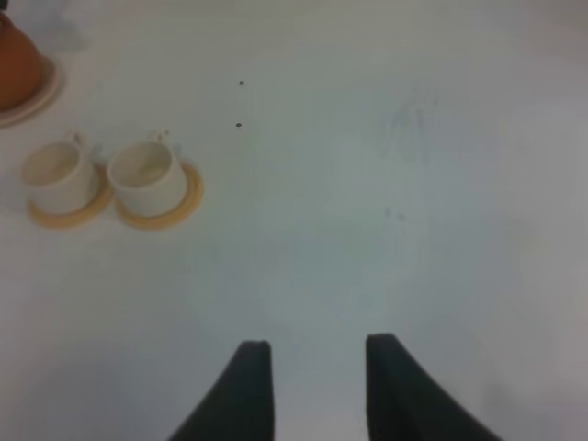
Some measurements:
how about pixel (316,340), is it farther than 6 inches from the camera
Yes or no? Yes.
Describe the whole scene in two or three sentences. Two cream-coloured cups sit on round tan coasters on the left side of a pale, mostly empty surface. Part of a rounded brown object on a round, dish-like base shows in the top left corner. Two dark gripper fingers reach in from the bottom edge.
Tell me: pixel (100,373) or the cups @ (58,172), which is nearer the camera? Pixel (100,373).
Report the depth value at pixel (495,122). 18.3 inches.
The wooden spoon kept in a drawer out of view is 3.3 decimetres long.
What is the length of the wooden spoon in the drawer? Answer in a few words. 3.3 decimetres
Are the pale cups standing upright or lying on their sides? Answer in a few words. Standing upright
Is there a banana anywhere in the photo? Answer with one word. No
